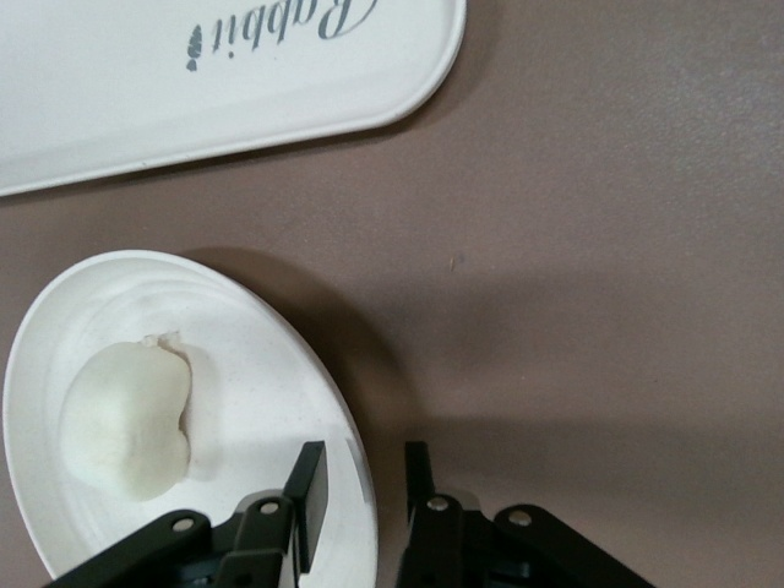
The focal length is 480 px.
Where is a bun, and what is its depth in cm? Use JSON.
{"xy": [124, 418], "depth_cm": 18.2}
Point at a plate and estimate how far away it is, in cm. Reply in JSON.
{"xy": [245, 355], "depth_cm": 19.5}
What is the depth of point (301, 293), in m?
0.187
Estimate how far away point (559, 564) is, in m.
0.093
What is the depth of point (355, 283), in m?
0.178
